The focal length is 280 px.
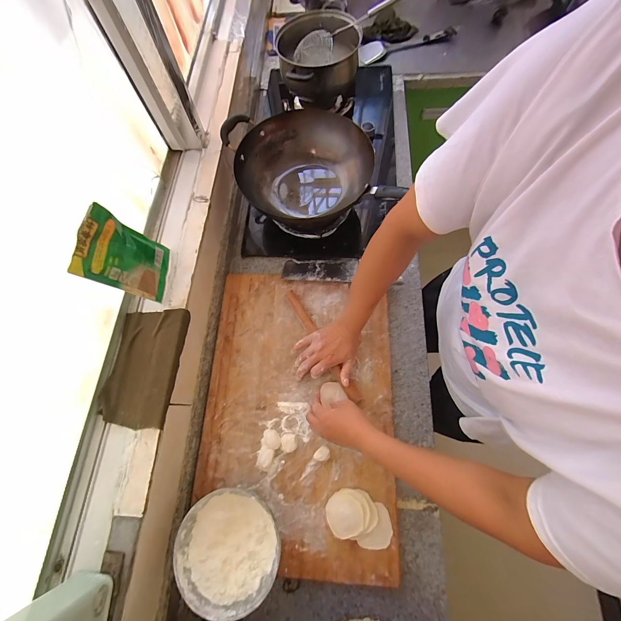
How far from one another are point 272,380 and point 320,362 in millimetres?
120

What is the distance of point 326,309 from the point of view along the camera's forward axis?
63.9cm

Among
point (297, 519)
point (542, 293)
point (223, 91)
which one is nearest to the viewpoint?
point (542, 293)

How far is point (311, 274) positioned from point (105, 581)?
0.608 meters

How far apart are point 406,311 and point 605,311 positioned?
18.03 inches

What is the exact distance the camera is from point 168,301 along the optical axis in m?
0.532

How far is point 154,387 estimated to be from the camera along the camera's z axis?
1.564 ft

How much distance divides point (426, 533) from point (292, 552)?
250 mm

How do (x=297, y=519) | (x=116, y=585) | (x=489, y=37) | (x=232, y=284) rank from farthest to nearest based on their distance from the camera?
(x=489, y=37)
(x=232, y=284)
(x=297, y=519)
(x=116, y=585)

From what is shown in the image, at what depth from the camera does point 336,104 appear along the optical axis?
2.799 ft

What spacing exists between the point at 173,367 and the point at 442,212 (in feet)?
1.593

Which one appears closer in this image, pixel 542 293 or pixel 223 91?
pixel 542 293

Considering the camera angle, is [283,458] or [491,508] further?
[283,458]

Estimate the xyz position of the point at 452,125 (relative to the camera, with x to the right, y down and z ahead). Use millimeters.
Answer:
(170, -222, 330)

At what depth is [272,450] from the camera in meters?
0.545

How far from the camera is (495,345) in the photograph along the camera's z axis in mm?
314

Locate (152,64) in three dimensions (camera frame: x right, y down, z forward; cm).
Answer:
(-29.3, -45.9, 51.3)

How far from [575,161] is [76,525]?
731mm

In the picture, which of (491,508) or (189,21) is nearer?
(491,508)

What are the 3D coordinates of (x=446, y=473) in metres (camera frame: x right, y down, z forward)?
(0.187, 0.225, 0.379)

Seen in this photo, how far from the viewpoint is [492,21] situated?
36.93 inches

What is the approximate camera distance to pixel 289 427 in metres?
0.558

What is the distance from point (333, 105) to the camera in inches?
33.65
